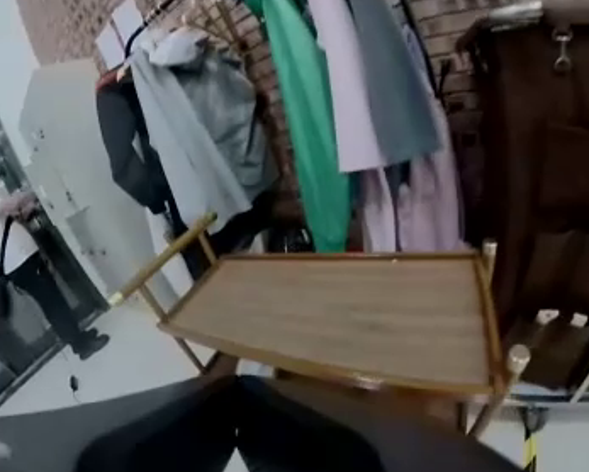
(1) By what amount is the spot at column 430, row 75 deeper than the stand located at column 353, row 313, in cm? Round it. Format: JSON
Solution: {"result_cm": 10}
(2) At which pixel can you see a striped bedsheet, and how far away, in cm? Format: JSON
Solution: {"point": null, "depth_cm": null}
